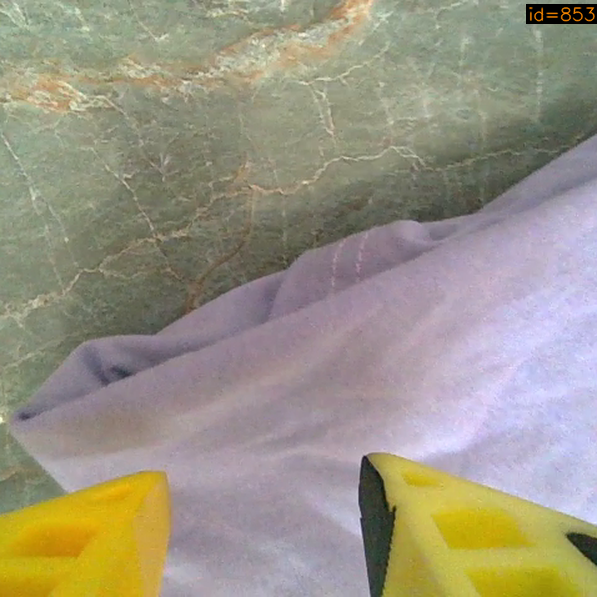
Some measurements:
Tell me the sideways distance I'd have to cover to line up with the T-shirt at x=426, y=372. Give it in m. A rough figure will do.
0.04 meters right
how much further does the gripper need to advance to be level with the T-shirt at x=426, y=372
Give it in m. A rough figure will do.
approximately 0.03 meters
